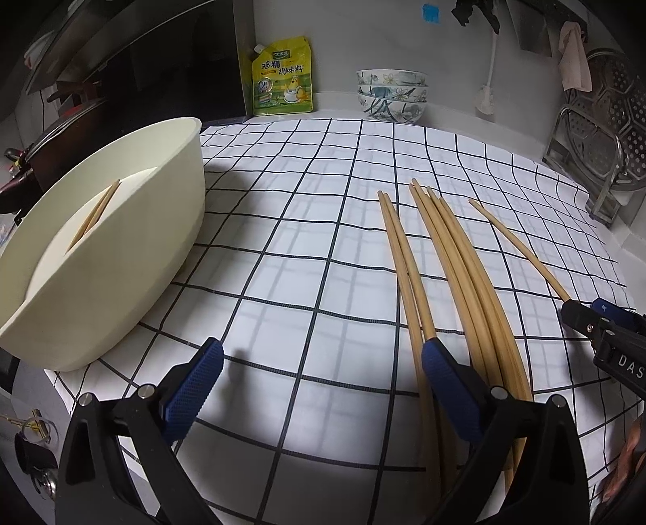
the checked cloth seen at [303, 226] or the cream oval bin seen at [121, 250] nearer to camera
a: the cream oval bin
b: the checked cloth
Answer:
a
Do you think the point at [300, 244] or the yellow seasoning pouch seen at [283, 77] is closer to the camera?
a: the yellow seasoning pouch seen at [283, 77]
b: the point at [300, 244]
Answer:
b
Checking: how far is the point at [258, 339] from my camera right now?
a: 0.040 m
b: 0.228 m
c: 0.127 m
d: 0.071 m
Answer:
c
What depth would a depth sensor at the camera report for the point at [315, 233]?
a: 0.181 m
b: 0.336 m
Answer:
a
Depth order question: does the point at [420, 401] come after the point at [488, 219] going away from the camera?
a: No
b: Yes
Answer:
a
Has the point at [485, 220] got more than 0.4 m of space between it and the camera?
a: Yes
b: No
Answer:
b
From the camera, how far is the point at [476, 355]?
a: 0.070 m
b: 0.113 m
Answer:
b
